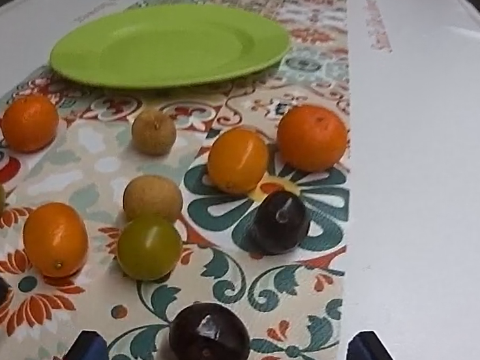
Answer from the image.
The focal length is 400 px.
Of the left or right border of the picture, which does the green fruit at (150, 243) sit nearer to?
left
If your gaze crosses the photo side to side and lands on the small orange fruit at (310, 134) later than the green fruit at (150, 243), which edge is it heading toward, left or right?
right
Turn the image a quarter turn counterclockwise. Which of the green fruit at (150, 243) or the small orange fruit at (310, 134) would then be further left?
the small orange fruit
